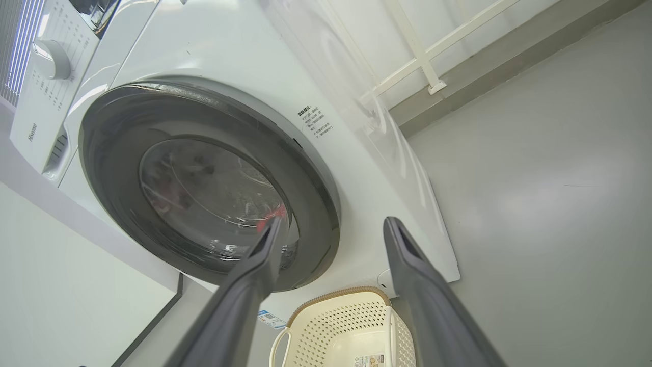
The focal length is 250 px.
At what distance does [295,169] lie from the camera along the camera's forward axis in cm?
35.1

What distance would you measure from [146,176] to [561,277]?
2.574 ft

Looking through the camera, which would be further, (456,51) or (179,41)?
(456,51)

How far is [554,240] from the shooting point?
461mm

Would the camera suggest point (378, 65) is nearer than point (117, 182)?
No

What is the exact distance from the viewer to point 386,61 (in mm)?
1086

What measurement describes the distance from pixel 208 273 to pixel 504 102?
3.479 feet

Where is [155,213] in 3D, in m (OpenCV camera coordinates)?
(-0.360, 0.065, 0.520)

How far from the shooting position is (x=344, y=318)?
1.959ft

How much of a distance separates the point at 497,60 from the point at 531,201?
0.684 meters

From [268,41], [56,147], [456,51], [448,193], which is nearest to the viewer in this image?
[268,41]

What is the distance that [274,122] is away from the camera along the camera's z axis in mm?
338

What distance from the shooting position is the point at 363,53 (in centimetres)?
107.7

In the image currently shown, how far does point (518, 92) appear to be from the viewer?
2.731 feet

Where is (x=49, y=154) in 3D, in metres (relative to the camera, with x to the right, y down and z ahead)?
(-0.532, -0.055, 0.451)

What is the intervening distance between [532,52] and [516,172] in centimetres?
57.1

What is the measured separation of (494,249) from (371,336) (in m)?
0.343

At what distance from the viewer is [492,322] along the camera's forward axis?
443 mm

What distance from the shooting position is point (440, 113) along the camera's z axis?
1039 mm

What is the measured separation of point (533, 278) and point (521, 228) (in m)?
0.115

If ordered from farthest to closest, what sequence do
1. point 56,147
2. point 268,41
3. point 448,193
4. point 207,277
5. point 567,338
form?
point 448,193
point 207,277
point 56,147
point 567,338
point 268,41

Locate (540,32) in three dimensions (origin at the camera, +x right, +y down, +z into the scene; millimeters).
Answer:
(803, -561, 870)
